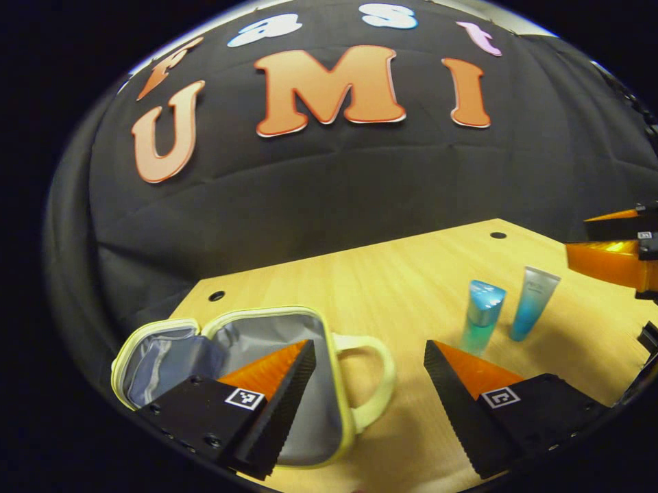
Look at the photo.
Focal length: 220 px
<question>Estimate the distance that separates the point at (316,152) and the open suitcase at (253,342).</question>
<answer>50.6 cm</answer>
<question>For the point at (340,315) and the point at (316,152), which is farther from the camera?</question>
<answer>The point at (316,152)</answer>
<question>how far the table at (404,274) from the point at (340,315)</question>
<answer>19.2 cm</answer>
